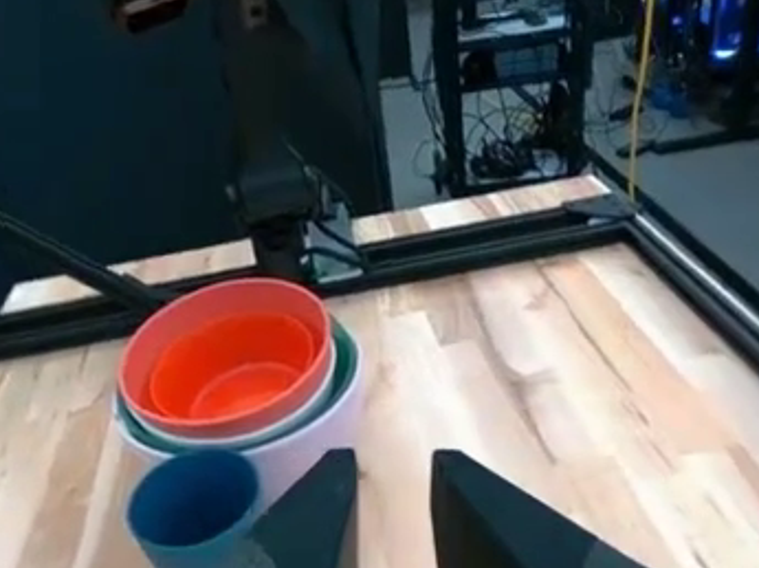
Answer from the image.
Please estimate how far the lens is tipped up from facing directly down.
about 60°
